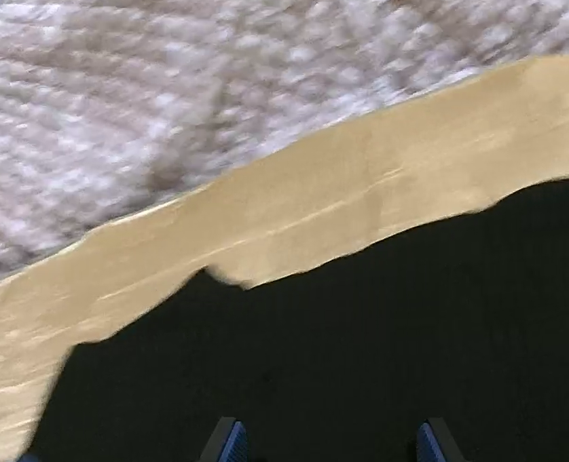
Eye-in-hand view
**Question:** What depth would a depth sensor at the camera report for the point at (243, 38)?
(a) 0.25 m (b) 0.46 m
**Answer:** (b) 0.46 m

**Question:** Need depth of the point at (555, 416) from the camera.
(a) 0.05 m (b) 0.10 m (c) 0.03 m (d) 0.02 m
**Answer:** (b) 0.10 m

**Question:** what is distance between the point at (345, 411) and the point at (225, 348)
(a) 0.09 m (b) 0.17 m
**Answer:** (a) 0.09 m

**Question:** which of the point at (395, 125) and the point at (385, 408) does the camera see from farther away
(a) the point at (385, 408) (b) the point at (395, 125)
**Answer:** (b) the point at (395, 125)

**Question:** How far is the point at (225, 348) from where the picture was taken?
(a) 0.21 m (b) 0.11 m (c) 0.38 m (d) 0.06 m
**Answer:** (a) 0.21 m

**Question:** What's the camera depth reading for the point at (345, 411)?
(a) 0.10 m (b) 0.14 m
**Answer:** (b) 0.14 m

